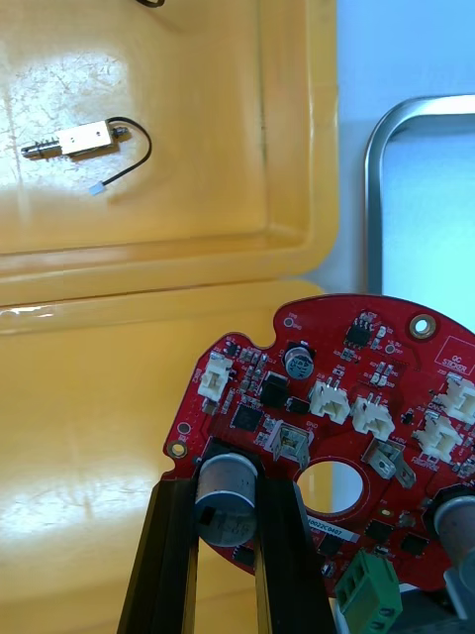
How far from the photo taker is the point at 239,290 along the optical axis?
0.204m

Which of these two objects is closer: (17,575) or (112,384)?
(112,384)

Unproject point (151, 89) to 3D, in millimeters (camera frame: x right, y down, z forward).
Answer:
(-46, -132, 234)

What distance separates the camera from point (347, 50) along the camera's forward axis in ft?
0.823

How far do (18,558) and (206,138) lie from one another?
0.333 m

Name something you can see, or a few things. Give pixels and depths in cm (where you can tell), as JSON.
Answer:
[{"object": "round red circuit board", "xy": [335, 397]}, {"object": "metal tray", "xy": [373, 199], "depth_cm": 25.5}]

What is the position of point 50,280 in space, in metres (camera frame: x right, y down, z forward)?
(-0.086, -0.013, 0.188)

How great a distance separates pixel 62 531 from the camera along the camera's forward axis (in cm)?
29.2

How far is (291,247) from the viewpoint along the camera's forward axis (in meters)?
0.205

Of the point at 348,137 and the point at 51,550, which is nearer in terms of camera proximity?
the point at 348,137

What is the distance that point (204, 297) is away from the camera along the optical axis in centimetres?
20.3

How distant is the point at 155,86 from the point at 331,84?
0.108 m

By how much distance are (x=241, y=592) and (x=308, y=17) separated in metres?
0.414

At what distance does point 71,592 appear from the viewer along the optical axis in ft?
1.004

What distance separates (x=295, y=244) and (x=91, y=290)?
4.25 inches

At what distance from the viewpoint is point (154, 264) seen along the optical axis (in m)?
0.195

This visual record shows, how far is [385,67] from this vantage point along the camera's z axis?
0.257 meters

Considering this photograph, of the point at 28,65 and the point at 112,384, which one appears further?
the point at 112,384
